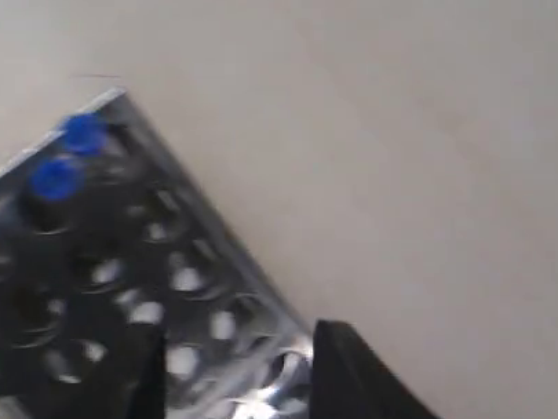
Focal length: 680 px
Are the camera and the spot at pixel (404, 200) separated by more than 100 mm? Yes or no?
Yes.
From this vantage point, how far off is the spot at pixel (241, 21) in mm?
Estimated at 332 mm.
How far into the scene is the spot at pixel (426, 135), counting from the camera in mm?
353 mm, roughly.
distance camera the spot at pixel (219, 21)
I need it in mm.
It's 329 mm away.
